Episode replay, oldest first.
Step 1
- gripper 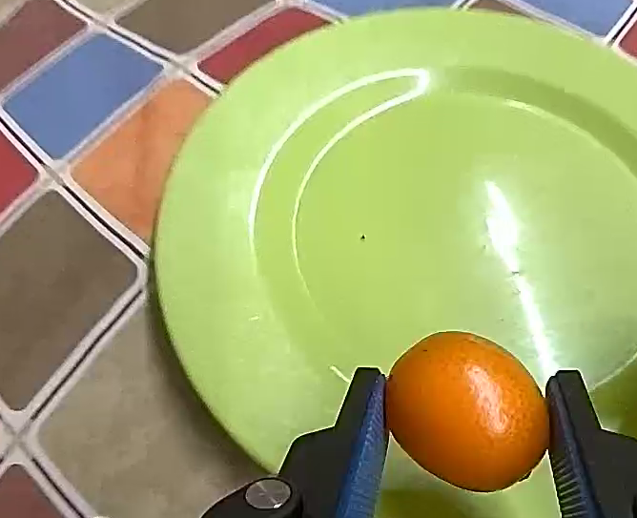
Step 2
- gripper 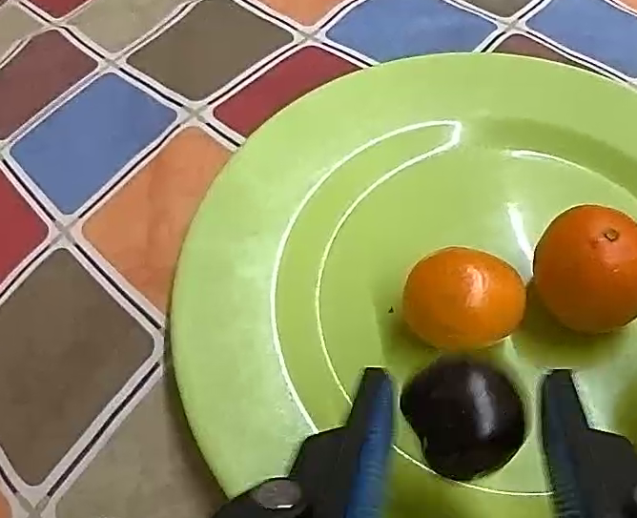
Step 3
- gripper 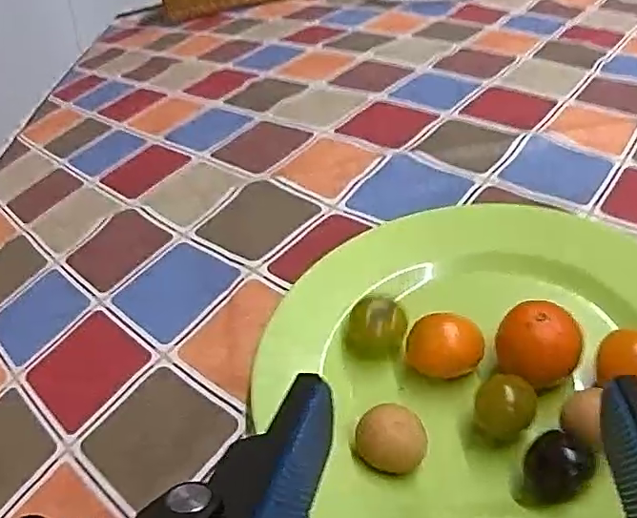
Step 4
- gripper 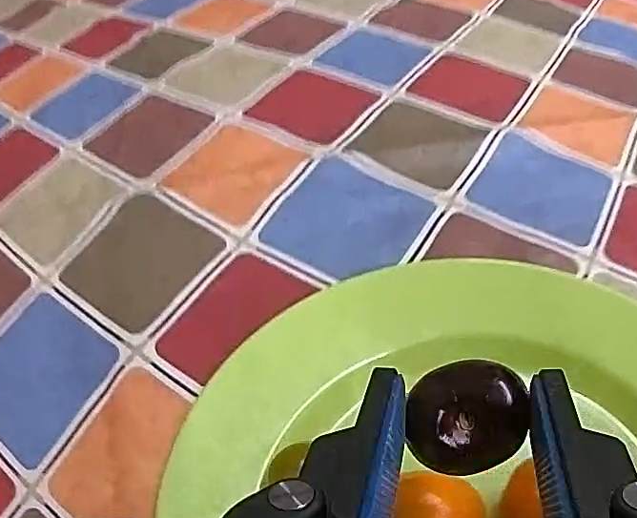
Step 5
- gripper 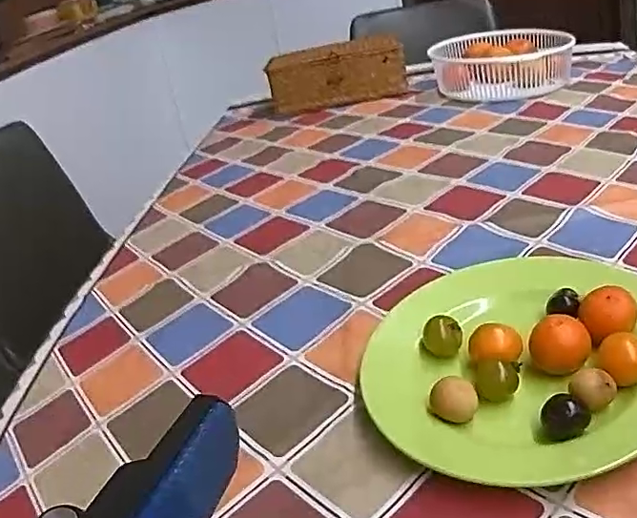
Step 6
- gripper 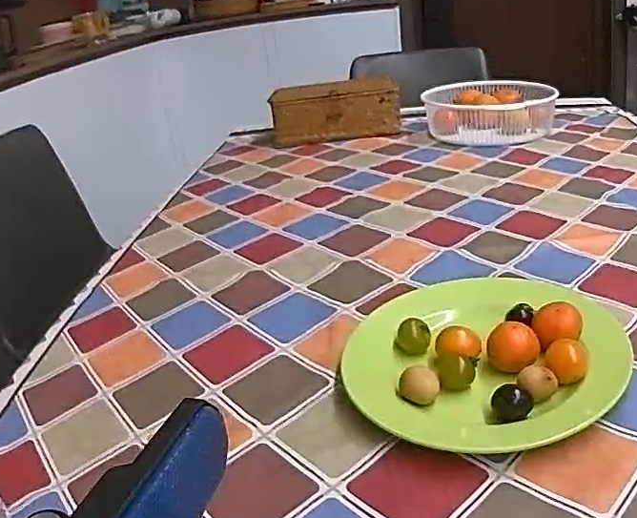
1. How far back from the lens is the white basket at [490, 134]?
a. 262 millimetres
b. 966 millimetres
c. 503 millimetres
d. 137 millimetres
b.
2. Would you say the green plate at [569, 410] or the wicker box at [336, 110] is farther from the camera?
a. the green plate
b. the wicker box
b.
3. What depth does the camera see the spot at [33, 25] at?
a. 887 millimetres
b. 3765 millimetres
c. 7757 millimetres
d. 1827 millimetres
d.
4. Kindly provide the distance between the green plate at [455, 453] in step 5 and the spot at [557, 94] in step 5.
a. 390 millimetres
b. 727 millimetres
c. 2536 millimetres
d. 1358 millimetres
b.
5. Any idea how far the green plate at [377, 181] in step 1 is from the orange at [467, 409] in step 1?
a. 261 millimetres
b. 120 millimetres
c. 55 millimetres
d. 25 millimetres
b.
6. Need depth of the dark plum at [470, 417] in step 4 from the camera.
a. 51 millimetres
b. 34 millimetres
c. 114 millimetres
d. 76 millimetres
c.
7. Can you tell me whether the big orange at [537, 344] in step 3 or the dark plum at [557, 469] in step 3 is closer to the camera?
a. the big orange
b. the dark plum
b.
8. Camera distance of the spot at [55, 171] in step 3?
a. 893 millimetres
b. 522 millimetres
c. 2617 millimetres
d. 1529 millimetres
b.
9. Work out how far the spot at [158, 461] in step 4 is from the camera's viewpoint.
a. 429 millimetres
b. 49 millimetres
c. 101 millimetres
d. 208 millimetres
d.
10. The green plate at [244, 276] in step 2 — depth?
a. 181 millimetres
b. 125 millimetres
a.
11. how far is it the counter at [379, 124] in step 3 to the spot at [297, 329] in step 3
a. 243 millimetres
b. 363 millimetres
a.
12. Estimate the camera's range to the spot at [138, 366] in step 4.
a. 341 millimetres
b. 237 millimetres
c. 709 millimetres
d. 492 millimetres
b.
